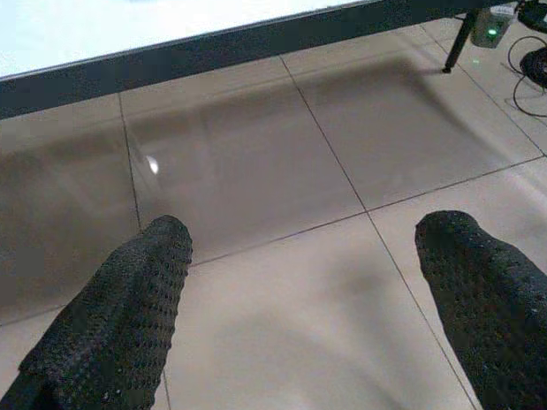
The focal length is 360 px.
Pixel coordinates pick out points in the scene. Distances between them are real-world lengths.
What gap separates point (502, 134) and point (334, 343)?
744 millimetres

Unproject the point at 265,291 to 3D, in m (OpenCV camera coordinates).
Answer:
(-0.018, 0.193, 0.803)

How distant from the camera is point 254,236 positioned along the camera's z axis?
0.862 metres

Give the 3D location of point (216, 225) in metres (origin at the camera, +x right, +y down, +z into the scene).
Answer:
(-0.138, 0.051, 0.876)

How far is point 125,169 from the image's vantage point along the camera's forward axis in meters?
0.954

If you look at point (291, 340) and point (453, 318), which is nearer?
point (453, 318)

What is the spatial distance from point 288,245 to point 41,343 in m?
0.801

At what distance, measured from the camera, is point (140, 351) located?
0.067 metres

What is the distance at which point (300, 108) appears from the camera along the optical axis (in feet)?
3.466

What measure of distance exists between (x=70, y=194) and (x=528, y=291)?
102.6 centimetres

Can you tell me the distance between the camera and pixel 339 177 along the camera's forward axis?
3.071 feet

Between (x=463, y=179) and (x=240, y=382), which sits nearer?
(x=240, y=382)

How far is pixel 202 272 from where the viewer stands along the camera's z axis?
82.3 cm

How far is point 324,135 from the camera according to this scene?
3.290ft

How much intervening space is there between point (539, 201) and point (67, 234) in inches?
45.80

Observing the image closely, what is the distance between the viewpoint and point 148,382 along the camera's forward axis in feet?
0.234

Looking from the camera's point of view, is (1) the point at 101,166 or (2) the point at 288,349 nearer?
(2) the point at 288,349

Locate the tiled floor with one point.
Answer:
(252, 179)
